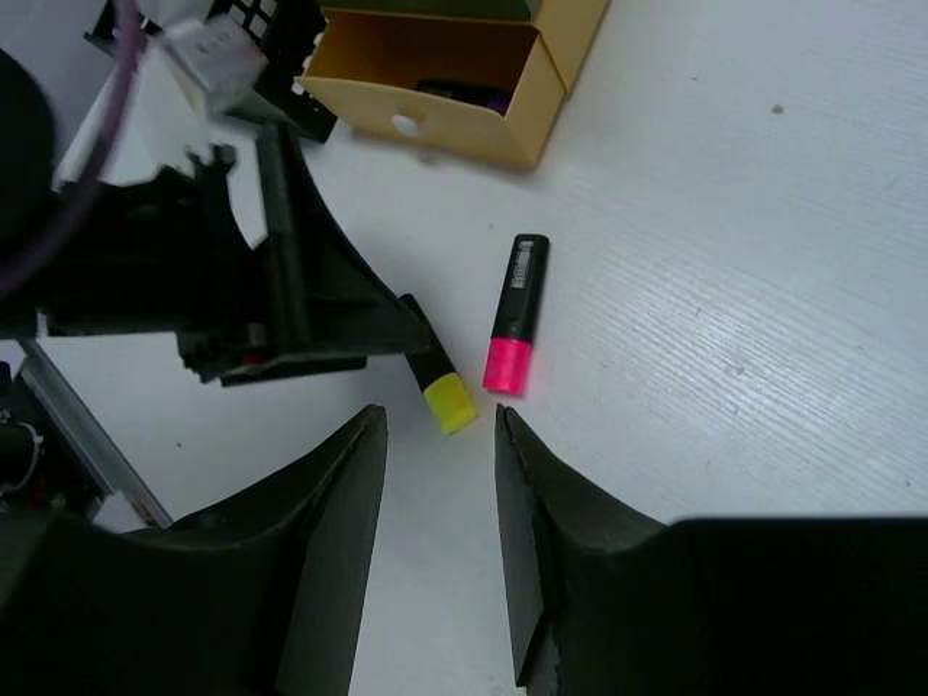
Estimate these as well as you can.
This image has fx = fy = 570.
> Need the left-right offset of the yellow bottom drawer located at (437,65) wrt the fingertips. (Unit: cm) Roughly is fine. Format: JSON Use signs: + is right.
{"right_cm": -2}
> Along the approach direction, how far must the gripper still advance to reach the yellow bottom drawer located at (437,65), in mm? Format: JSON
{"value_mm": 379}
